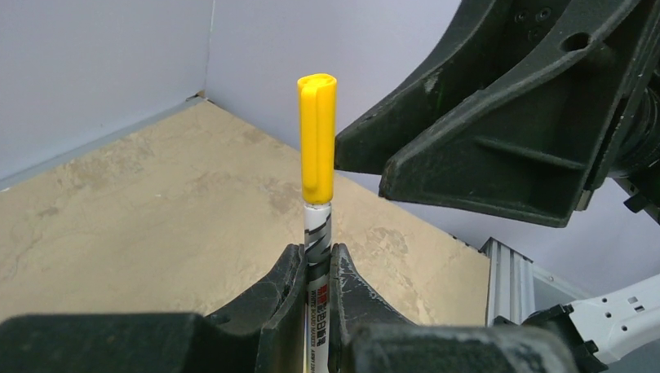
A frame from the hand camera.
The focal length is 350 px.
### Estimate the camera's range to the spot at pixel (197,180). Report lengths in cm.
60.7 centimeters from the camera.

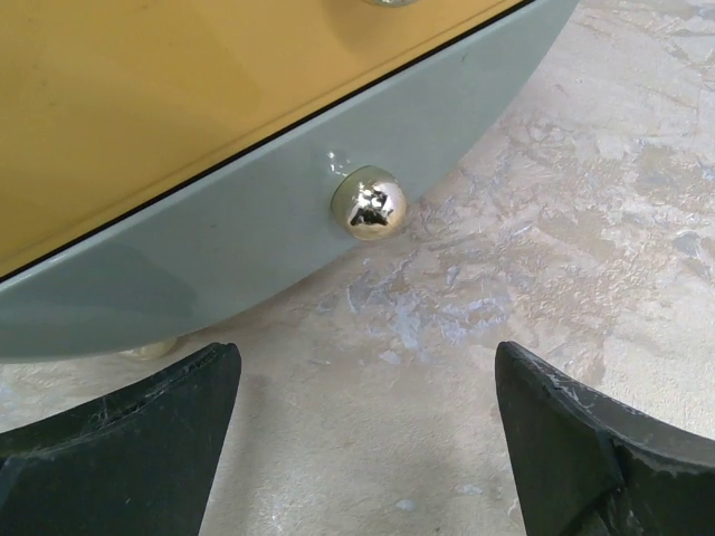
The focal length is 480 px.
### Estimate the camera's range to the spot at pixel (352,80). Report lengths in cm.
11.5 centimeters from the camera.

